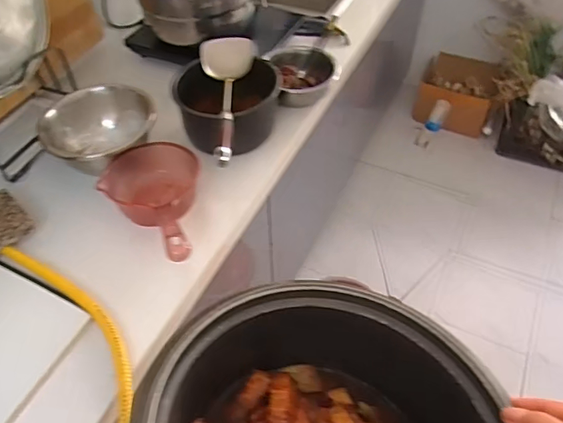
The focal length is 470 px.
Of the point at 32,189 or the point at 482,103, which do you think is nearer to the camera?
the point at 32,189

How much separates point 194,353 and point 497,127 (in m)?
1.99

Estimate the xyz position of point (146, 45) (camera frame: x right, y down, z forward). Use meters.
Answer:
(-0.325, -0.398, 1.097)

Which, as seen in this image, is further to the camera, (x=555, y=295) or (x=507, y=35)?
(x=507, y=35)

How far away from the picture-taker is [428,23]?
83.51 inches

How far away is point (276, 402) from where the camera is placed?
0.45m

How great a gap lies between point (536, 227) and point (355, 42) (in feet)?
3.66

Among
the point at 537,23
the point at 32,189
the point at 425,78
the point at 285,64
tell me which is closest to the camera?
the point at 32,189

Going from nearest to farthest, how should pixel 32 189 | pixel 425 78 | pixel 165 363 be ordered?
pixel 165 363, pixel 32 189, pixel 425 78

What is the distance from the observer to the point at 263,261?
146.8 cm

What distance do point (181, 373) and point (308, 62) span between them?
0.79 metres

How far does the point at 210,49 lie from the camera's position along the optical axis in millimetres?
928

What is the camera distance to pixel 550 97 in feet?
5.59

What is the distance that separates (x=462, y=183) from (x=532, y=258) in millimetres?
423

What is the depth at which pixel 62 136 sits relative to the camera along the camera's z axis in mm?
880

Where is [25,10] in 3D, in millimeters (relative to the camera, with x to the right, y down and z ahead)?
(-468, -368, 820)

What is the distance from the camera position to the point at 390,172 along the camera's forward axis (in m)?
2.03

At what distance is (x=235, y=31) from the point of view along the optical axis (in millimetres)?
1067

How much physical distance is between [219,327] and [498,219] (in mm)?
1683

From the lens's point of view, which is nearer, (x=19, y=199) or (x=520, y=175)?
(x=19, y=199)

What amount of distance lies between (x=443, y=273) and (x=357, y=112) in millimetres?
752

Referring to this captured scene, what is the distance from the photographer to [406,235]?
1.83 meters

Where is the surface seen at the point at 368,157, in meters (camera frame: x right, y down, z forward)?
(0.378, -0.234, 2.070)
